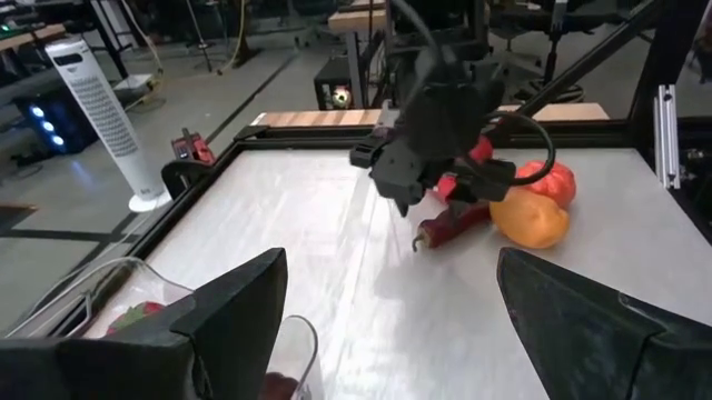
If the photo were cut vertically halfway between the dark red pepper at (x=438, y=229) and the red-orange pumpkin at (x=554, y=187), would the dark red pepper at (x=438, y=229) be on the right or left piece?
Left
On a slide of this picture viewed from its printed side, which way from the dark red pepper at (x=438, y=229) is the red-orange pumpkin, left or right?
Right
